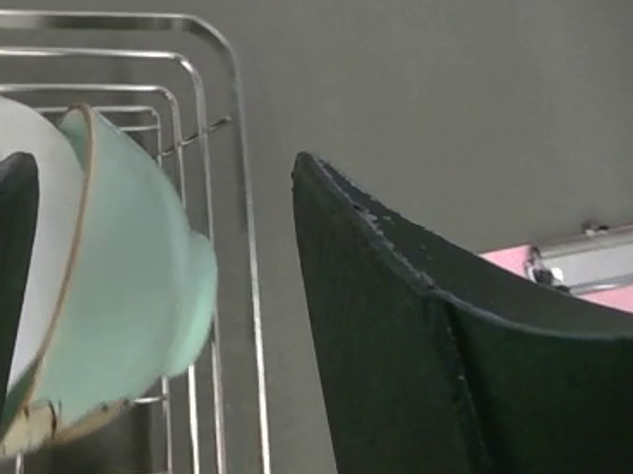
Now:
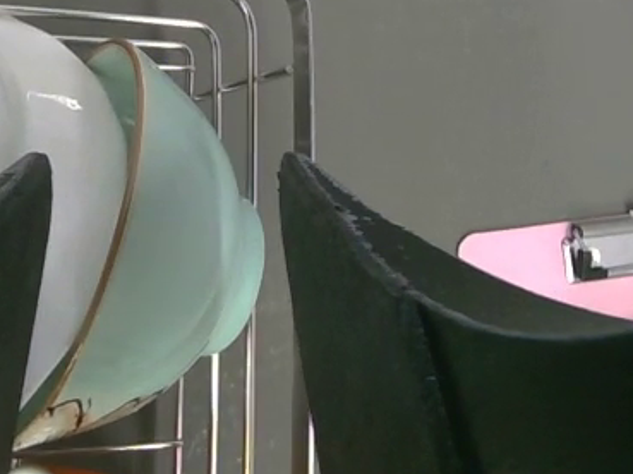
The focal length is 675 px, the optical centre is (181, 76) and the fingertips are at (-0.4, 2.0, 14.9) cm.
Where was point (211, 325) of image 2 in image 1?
[170, 339]
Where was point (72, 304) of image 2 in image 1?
[33, 318]
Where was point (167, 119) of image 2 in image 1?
[116, 165]
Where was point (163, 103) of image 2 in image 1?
[112, 151]
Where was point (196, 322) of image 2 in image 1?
[156, 333]
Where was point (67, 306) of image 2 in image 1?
[34, 317]
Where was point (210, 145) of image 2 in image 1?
[160, 188]
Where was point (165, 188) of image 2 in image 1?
[116, 223]
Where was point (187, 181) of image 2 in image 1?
[138, 218]
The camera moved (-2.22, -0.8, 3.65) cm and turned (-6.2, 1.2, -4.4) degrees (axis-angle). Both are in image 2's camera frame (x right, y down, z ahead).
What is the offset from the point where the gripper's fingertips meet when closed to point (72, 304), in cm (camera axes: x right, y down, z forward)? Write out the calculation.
Same point in image 1: (33, 318)
Lens distortion: small
Corrected for the turn = (33, 318) rotated by (6.2, -1.2, 4.4) degrees = (8, 227)
Shift in y = 227 - 304 = -77 px
Pixels from centre = 227 - 76 = 151 px
Depth = (focal length * move down - pixels from centre * move ahead) / shift = (675 * (-0.8) - 151 * 3.65) / (-77) = (-540 - 551.15) / (-77) = -1091.15 / (-77) = 14.2 cm
Right of the camera = (x - centre x) * depth / focal length = (72 - 181) * 14.2 / 675 = -2.3 cm
Down from the camera = (y - centre y) * depth / focal length = (304 - 76) * 14.2 / 675 = 4.8 cm
Offset = (right, down, depth) - fingertips = (-2.3, 4.8, 14.2) - (-0.4, 2.0, 14.9) = (-1.9, 2.8, -0.7) cm
Would closing now pinch that exact spot? maybe
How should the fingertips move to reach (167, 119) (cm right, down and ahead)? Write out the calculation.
Same point in image 1: (116, 165)
Lens distortion: small
Corrected for the turn = (116, 165) rotated by (6.2, -1.2, 4.4) degrees = (98, 86)
Shift in x = 98 - 167 = -69 px
Pixels from centre = 98 - 181 = -83 px
Depth = (focal length * move right - pixels from centre * move ahead) / shift = (675 * (-2.22) - (-83) * 3.65) / (-69) = (-1498.5 - (-302.95)) / (-69) = -1195.55 / (-69) = 17.3 cm
Right of the camera = (x - centre x) * depth / focal length = (167 - 181) * 17.3 / 675 = -0.4 cm
Down from the camera = (y - centre y) * depth / focal length = (119 - 76) * 17.3 / 675 = 1.1 cm
Offset = (right, down, depth) - fingertips = (-0.4, 1.1, 17.3) - (-0.4, 2.0, 14.9) = (0.0, -0.9, 2.4) cm
Would closing now pinch that exact spot? no
